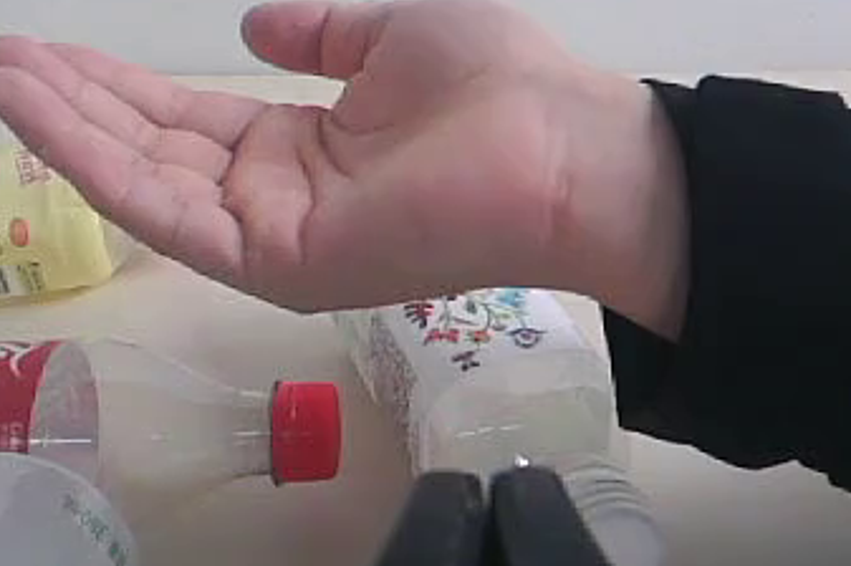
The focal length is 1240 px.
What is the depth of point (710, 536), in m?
0.39
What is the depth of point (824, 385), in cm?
25.5
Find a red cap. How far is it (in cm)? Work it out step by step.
Position in the image: (304, 405)
Endpoints: (305, 382), (305, 481)
Apparent span = 481 − 382 = 99 px
Actual span ≈ 2.8 cm
Distance = focal length × actual span ÷ apparent span = 1240 × 2.8 ÷ 99 = 35.1 cm
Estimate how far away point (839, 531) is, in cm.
39.1
